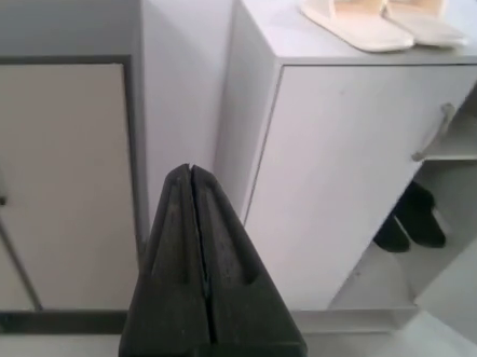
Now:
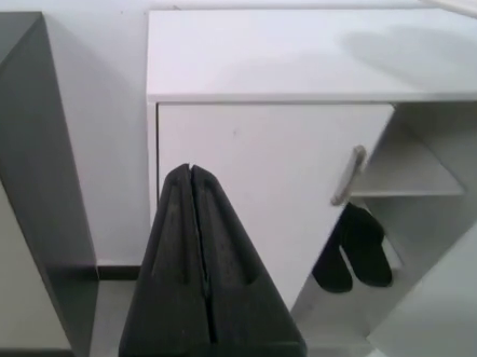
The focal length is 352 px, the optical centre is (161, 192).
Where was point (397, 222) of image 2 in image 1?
[449, 192]
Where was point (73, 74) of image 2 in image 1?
[159, 53]
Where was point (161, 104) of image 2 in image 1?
[286, 66]
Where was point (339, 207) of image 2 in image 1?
[417, 163]
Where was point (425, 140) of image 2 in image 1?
out of view
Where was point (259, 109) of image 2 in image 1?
[367, 71]
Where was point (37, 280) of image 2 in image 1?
[131, 238]
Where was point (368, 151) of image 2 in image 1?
[455, 109]
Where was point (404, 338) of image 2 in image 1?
[453, 297]
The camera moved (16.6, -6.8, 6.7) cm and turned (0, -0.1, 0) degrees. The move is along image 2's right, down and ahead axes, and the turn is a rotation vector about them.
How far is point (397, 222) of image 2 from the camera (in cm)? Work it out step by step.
Match in image 1: (449, 192)
Lens distortion: small
Without the rotation = (449, 192) rotated by (0, 0.1, 0) degrees = (450, 192)
Parallax in x = 450 − 397 = 53 px
Pixels from centre = 450 − 161 = 289 px
Depth = (focal length × move right − pixels from centre × move ahead) ÷ parallax = (352 × 16.6 − 289 × 6.7) ÷ 53 = (5843.2 − 1936.3) ÷ 53 = 3906.9 ÷ 53 = 73.7 cm
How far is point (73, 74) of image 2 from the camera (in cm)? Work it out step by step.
Match in image 1: (159, 53)
Lens distortion: small
Without the rotation = (159, 53) rotated by (0, 0.1, 0) degrees = (160, 53)
Parallax in x = 160 − 73 = 87 px
Pixels from centre = 160 − 161 = -1 px
Depth = (focal length × move right − pixels from centre × move ahead) ÷ parallax = (352 × 16.6 − (-1) × 6.7) ÷ 87 = (5843.2 − (-6.7)) ÷ 87 = 5849.9 ÷ 87 = 67.2 cm
